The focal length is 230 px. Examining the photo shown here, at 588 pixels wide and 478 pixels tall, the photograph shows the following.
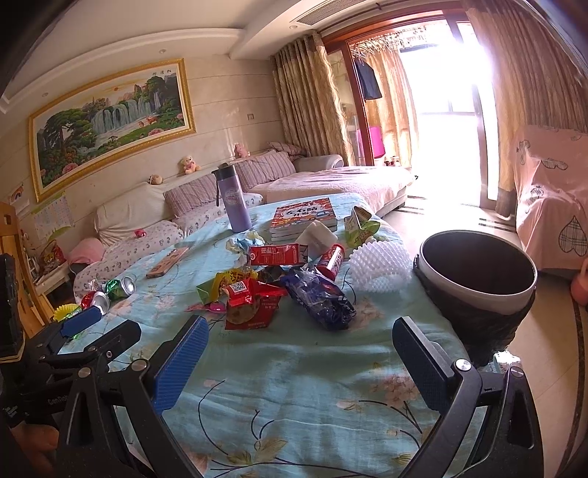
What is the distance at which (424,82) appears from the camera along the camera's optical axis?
2191 millimetres

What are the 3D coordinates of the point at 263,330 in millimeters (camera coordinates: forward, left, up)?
(270, 43, -98)

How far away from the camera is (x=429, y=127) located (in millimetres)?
2508

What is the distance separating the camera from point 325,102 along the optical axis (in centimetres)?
210.1

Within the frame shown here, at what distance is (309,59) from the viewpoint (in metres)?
1.859

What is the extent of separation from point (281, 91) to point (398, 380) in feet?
10.229

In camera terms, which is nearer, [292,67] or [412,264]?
[412,264]

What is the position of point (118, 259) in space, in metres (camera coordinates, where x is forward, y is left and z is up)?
(1.179, 1.216, -0.054)

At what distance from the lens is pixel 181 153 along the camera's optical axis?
6.550ft

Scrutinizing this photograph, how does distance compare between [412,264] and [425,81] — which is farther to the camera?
[425,81]

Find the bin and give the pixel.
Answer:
[477,290]

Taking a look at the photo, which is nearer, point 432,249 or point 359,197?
point 432,249

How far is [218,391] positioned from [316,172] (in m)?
2.139

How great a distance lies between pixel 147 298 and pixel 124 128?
2208 mm

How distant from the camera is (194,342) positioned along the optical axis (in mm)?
89

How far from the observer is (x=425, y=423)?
0.120 metres

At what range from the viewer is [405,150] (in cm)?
294.9

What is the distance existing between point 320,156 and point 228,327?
2426 millimetres
